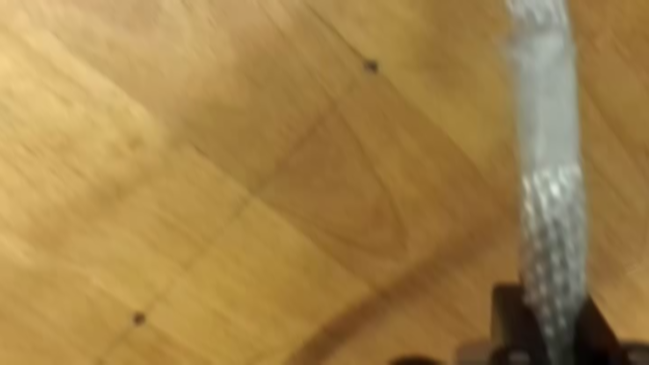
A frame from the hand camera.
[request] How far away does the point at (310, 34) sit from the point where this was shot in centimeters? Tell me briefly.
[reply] Maybe 28.1cm.
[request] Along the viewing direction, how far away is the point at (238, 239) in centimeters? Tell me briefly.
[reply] Looks like 30.5cm.
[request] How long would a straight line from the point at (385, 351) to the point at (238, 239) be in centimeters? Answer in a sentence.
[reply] My estimate is 9.1cm.
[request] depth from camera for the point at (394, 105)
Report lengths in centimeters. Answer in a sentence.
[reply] I'd say 28.9cm.
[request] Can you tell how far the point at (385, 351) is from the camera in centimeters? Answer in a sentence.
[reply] It's 32.3cm away.
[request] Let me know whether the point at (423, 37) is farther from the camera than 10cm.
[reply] yep
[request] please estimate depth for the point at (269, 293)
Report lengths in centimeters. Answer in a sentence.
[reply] It's roughly 31.2cm from the lens.
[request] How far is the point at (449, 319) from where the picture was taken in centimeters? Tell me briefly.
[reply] Roughly 31.9cm from the viewpoint.
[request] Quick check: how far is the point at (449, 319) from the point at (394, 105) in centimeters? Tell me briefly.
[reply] ~10.9cm
